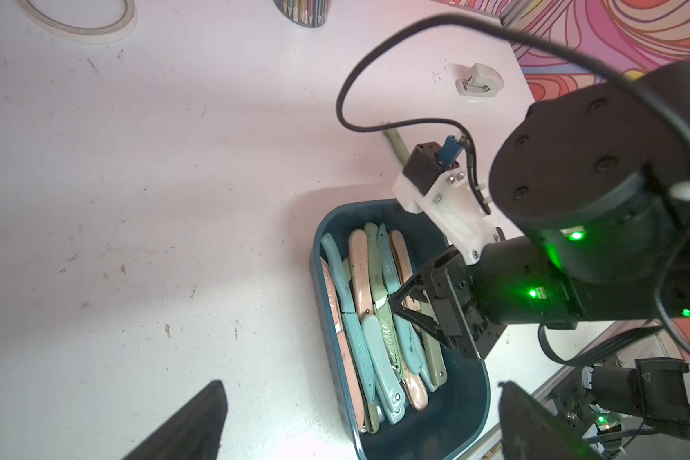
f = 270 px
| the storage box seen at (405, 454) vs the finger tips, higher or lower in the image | lower |
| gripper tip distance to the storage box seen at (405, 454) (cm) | 22 |
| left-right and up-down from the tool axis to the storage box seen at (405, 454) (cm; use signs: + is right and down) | (4, 20) |
